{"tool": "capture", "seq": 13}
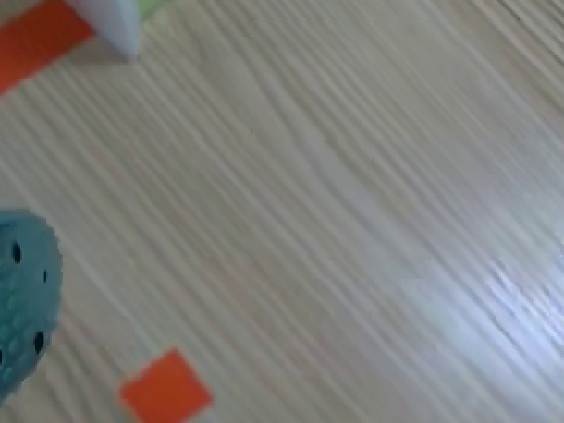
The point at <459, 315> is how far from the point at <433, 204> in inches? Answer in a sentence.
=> distance from the point at <433, 204> to the point at <459, 315> is roughly 1.5 inches
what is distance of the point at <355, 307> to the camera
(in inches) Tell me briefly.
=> The depth of the point at <355, 307> is 8.9 inches.
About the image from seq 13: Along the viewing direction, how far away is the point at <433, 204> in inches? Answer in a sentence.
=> The distance from the camera to the point at <433, 204> comes out to 9.2 inches.
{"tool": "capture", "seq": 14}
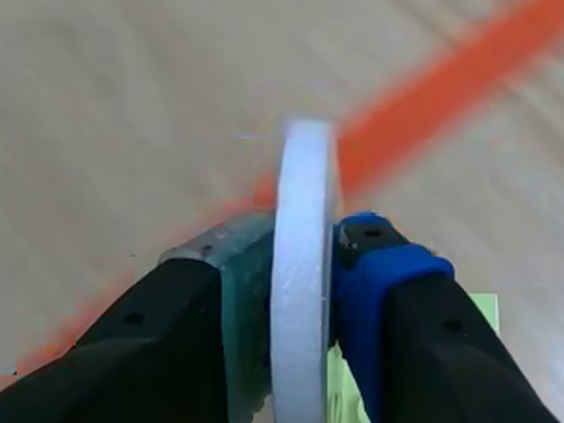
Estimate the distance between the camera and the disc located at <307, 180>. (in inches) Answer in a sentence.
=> The camera is separated from the disc located at <307, 180> by 4.2 inches.
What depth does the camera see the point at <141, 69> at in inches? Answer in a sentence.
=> The range from the camera to the point at <141, 69> is 9.0 inches.
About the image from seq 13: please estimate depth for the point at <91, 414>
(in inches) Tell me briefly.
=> The camera depth at the point at <91, 414> is 8.5 inches.
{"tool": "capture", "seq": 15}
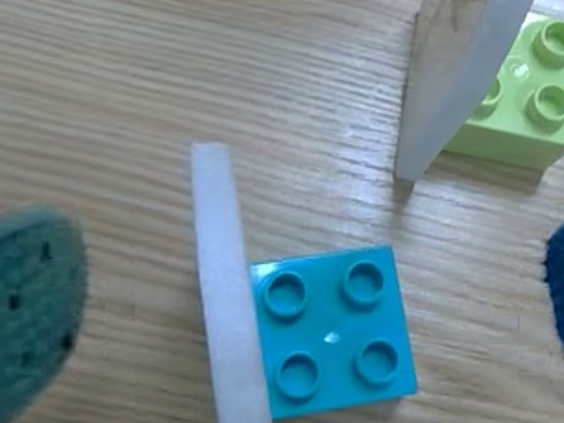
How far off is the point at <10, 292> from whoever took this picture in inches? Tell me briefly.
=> The point at <10, 292> sits 4.4 inches from the camera.
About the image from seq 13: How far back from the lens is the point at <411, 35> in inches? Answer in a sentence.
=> From where the picture was taken, the point at <411, 35> is about 9.9 inches away.
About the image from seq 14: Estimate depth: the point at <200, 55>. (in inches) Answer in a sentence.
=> From the lens, the point at <200, 55> is about 8.9 inches away.
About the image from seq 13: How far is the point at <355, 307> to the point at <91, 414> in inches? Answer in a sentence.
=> The real-world distance between the point at <355, 307> and the point at <91, 414> is approximately 3.3 inches.
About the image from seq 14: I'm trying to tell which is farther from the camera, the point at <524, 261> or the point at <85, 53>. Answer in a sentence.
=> Measured from the camera, the farther of the point at <524, 261> and the point at <85, 53> is the point at <85, 53>.
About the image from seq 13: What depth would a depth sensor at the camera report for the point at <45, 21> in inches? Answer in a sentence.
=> The camera sees the point at <45, 21> at a depth of 9.9 inches.
